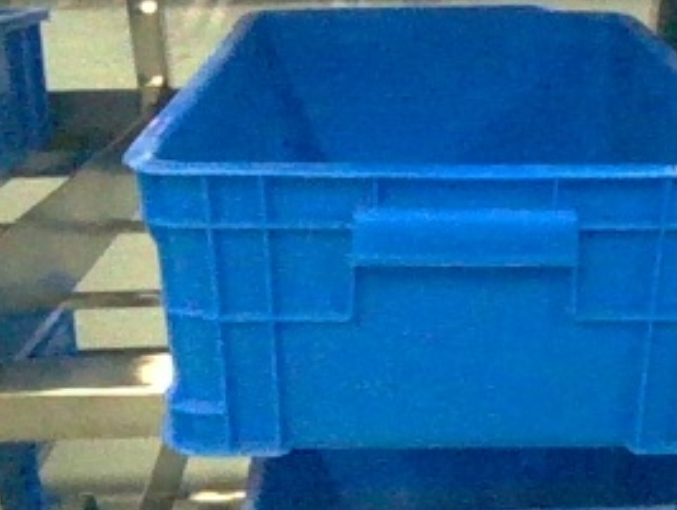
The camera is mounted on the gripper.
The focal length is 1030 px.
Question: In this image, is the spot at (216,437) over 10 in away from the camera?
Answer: yes

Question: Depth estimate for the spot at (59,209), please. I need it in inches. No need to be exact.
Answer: 35

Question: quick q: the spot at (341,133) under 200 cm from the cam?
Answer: yes

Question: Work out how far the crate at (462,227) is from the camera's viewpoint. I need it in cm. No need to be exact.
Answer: 47

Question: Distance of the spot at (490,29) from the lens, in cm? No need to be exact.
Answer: 86

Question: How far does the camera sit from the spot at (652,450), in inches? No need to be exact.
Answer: 21

